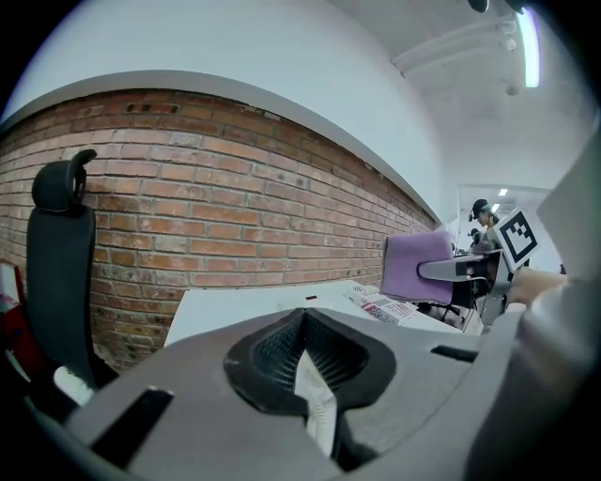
What depth does the camera see the spot at pixel (230, 265) at, in cm? Number only. -> 47.8
Tell me the distance from the camera to the spot at pixel (345, 218). Report lengths in cm. Number only. -> 72.9
Distance of the spot at pixel (211, 178) from camera < 80cm? -> Yes
